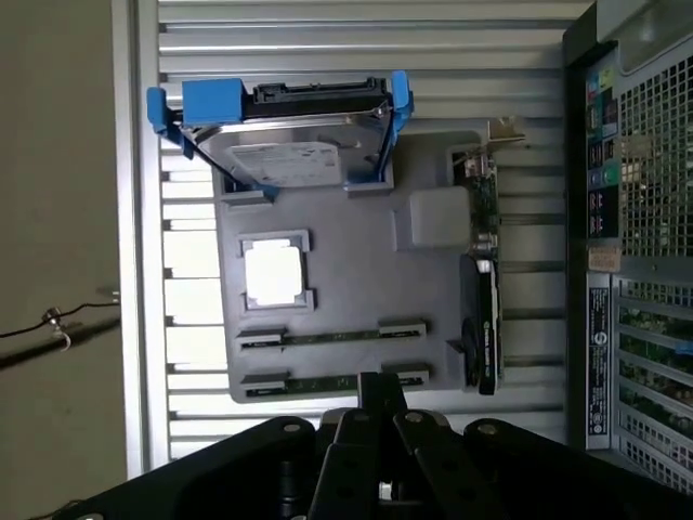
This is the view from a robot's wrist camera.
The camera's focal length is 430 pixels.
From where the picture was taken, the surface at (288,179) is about 30.1 cm away.
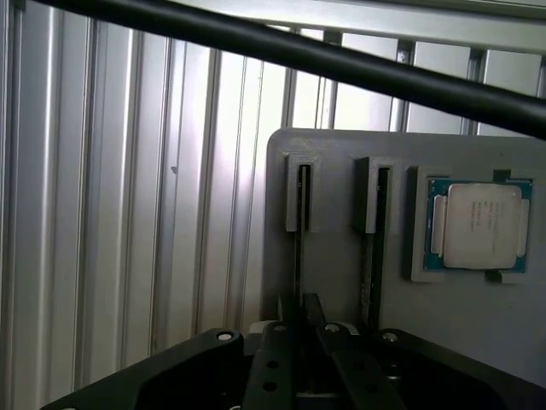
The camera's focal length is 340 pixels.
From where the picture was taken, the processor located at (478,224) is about 16.3 cm away.
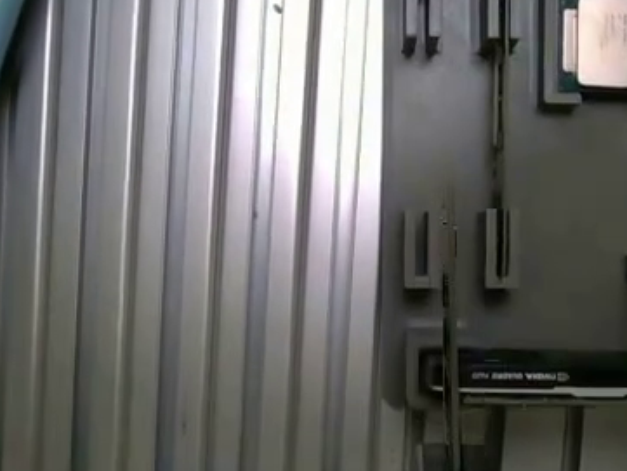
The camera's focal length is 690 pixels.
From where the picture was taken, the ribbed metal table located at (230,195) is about 33.4 cm away.
